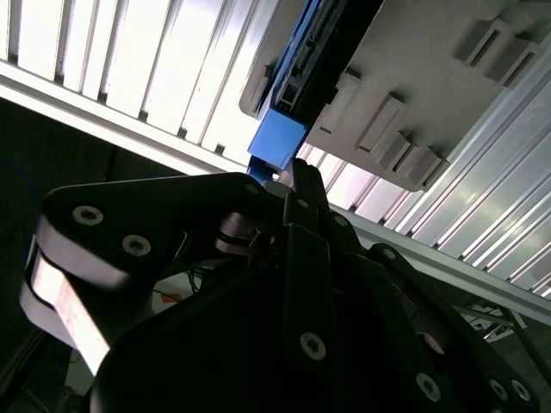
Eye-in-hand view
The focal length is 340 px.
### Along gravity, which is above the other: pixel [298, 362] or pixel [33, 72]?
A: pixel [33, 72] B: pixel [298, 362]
B

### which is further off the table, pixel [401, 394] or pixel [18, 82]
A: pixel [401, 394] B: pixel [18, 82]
A

